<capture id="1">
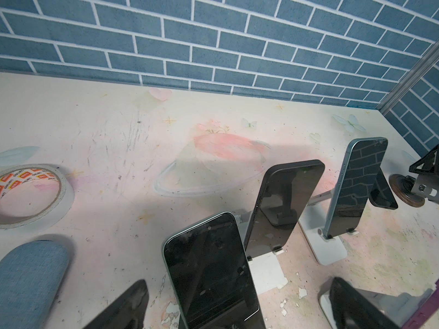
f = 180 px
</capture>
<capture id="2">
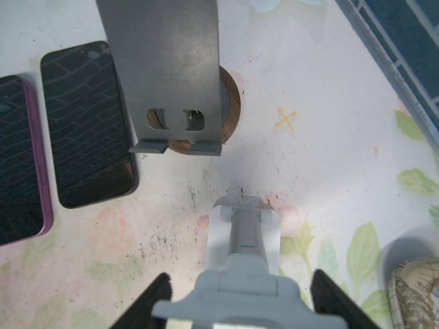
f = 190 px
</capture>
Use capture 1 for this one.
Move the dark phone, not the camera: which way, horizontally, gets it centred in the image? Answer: left
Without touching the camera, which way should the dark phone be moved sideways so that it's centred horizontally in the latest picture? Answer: right
